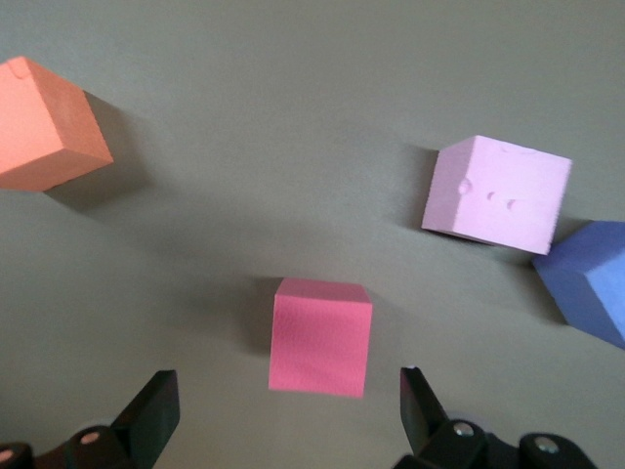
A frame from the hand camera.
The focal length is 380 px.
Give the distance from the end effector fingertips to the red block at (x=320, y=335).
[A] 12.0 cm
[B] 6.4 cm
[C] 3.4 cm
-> [B]
